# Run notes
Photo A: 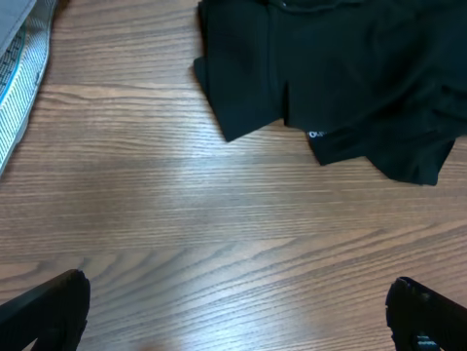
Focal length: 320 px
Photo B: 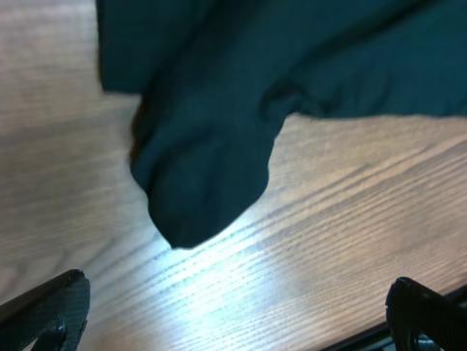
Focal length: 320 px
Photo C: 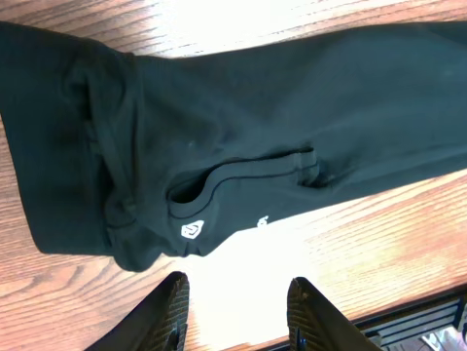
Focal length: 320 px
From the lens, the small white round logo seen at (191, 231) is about 27.9 cm away.
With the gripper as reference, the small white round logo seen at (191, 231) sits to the left.
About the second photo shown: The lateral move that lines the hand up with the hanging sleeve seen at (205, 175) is 2.6 cm left.
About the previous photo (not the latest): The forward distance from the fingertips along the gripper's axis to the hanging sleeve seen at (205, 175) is 14.6 cm.
